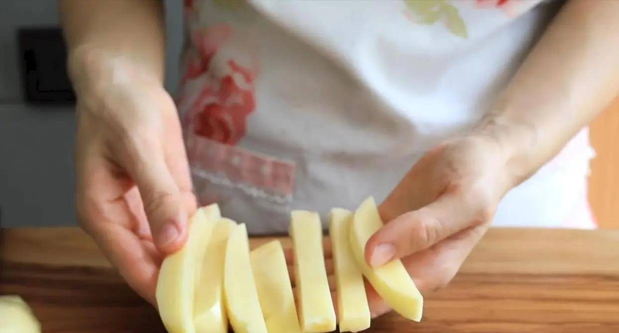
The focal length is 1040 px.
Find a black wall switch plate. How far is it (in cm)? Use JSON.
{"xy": [44, 66], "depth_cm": 111.8}
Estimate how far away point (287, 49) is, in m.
0.894
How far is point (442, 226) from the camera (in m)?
0.730
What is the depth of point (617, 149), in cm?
126.5
